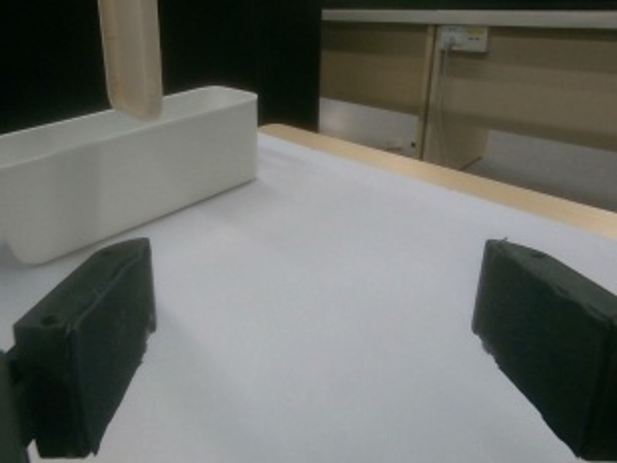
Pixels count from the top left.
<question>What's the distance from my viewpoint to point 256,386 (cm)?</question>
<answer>25.0 cm</answer>
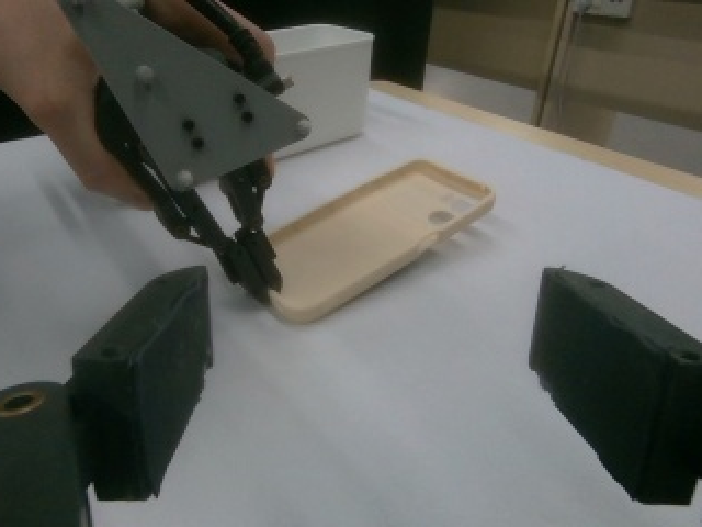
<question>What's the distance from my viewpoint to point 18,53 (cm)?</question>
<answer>18.8 cm</answer>
